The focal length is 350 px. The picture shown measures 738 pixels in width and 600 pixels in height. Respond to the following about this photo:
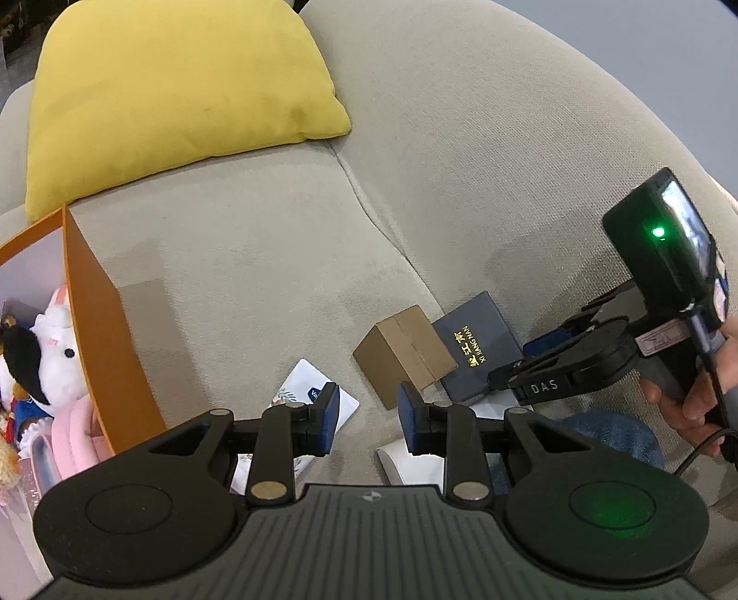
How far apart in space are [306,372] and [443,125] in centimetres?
30.5

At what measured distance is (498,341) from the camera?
0.288 metres

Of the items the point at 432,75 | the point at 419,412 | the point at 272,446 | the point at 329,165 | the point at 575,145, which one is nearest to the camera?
the point at 272,446

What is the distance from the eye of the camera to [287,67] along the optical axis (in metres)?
0.380

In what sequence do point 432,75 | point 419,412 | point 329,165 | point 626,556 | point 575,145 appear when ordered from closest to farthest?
1. point 626,556
2. point 419,412
3. point 575,145
4. point 432,75
5. point 329,165

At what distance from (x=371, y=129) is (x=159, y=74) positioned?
309 mm

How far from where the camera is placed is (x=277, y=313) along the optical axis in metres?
0.309

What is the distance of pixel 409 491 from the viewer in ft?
0.207

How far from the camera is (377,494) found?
6.2 centimetres

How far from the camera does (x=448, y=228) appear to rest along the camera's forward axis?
14.62 inches

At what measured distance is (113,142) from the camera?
29.7cm

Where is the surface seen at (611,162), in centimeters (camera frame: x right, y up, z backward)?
(20.8, 13.6, -23.1)

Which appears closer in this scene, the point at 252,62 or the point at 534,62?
the point at 534,62

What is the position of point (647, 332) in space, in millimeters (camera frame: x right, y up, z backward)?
(143, -9, -141)

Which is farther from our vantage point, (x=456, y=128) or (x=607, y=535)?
(x=456, y=128)

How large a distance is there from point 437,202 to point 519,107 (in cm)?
14.7

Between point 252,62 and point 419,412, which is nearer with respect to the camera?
point 419,412

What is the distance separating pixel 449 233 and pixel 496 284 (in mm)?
80

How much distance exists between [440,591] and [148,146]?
49.2cm

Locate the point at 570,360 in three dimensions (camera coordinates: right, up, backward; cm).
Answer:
(11.0, -2.6, -17.4)

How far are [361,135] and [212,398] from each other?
0.391m

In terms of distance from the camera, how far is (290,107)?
408 millimetres

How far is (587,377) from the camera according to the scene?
0.530 feet
